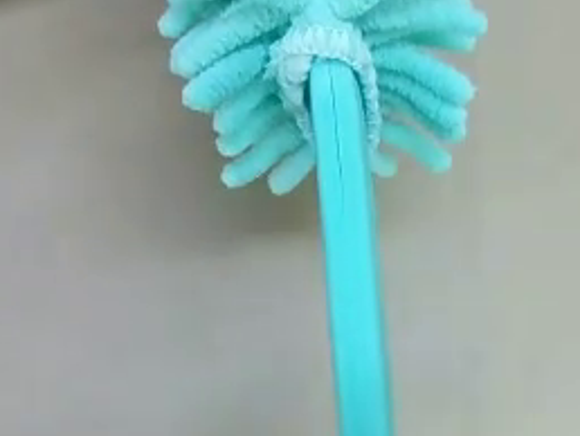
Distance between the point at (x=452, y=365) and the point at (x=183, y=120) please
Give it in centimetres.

13.4 centimetres.

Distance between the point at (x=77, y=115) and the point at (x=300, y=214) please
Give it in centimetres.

9.2 centimetres.

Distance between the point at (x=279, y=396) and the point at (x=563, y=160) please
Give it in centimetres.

14.3 centimetres.

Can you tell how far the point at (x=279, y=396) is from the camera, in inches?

11.1 inches.

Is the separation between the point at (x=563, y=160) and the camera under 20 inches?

Yes.

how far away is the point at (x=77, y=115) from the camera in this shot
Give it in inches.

11.8 inches.

